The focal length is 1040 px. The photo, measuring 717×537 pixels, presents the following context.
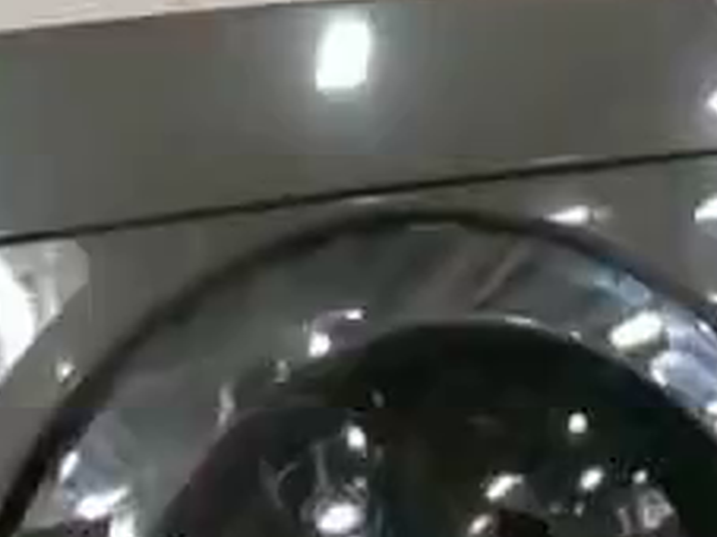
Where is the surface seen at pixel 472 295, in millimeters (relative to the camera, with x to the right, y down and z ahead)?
(65, 16, 625)

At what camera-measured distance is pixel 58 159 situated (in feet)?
1.907

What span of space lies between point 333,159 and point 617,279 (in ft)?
0.630

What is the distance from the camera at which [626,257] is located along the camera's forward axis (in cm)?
67.4

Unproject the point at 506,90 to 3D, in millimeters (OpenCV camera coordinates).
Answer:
(94, -115, 686)

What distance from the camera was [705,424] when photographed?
0.636 meters

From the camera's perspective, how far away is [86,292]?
1.852 ft

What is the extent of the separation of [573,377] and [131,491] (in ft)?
0.876

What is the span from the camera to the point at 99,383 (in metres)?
0.554

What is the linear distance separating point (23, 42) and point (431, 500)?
1.167 ft

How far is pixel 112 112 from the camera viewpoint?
1.957ft

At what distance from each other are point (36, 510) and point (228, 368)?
127mm

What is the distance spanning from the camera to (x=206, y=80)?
0.619m

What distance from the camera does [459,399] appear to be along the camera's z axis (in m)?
0.614

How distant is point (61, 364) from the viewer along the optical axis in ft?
1.812

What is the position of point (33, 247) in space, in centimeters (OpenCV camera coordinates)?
(-18.1, -1.1, 56.5)

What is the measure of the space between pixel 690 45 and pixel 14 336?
1.651 feet

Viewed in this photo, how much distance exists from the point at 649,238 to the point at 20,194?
15.60 inches

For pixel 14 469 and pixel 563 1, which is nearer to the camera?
pixel 14 469
